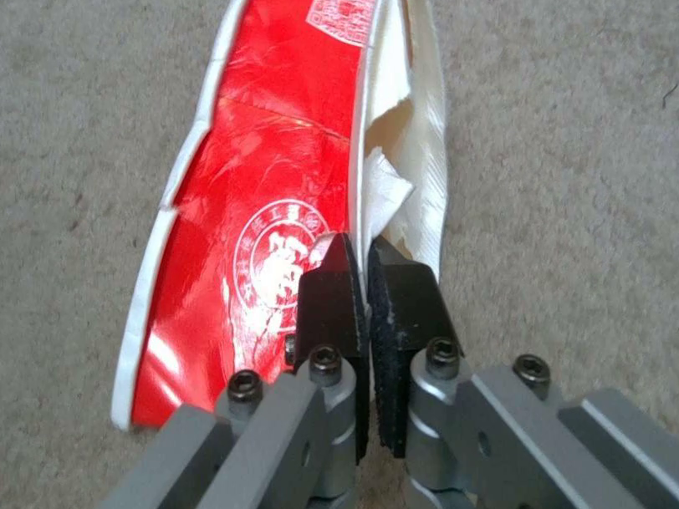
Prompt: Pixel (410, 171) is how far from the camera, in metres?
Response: 0.167 metres, roughly.

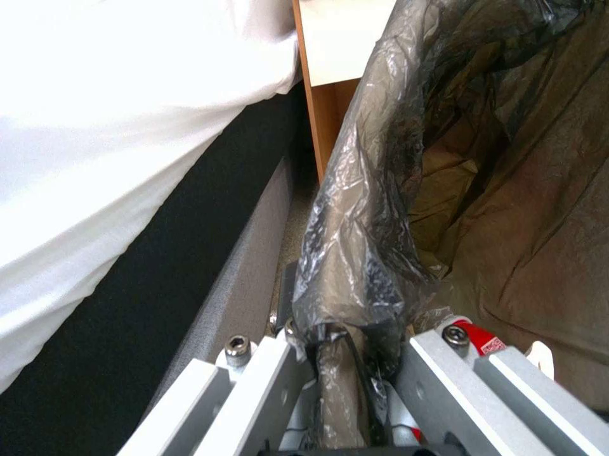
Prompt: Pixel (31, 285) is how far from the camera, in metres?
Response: 0.187 metres, roughly.

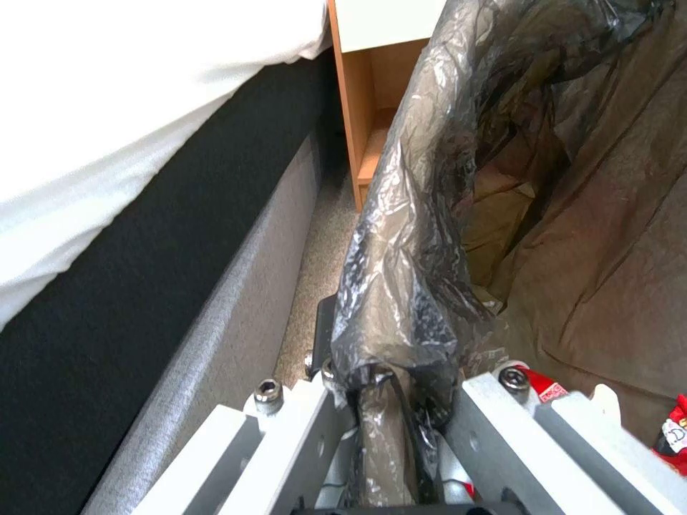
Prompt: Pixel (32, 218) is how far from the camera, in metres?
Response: 0.195 metres, roughly.

